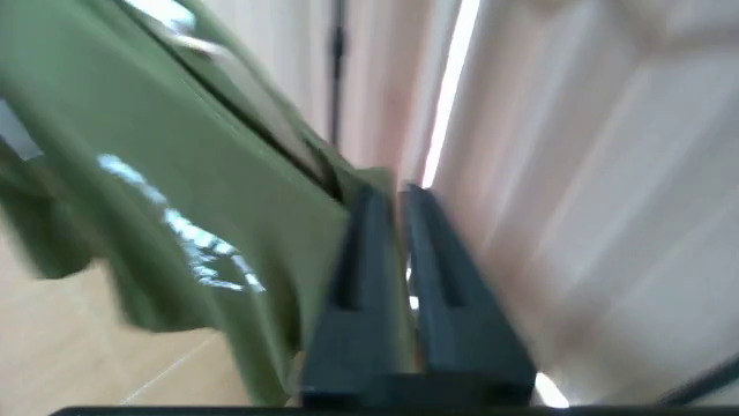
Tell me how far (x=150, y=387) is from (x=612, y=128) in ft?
4.116

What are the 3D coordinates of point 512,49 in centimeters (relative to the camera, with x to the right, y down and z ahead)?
(23.8, -26.1, 60.8)

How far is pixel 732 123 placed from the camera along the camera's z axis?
504mm

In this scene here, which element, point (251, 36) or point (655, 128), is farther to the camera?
point (251, 36)

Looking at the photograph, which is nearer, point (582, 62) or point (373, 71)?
point (582, 62)

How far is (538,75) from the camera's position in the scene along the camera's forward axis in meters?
0.611

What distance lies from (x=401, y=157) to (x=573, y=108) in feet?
1.322

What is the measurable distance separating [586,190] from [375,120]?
467mm

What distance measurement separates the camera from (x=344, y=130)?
1.010 m

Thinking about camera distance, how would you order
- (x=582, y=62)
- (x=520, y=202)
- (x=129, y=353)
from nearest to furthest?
(x=582, y=62)
(x=520, y=202)
(x=129, y=353)

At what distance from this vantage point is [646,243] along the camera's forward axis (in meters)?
0.672

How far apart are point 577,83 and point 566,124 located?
2.78 inches

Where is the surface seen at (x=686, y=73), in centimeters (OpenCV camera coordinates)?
(43.5, -18.3, 50.0)

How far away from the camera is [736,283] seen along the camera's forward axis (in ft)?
2.043

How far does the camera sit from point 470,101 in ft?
2.307

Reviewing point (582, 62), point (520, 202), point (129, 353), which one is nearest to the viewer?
point (582, 62)

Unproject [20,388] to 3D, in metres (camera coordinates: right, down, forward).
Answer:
(-0.939, 0.490, 0.991)

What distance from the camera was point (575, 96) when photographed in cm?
59.2

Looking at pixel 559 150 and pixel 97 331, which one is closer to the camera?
pixel 559 150

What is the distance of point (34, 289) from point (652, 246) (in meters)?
1.688

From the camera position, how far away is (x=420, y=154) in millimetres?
871

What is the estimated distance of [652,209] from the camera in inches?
24.81

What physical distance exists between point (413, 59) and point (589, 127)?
0.336 metres
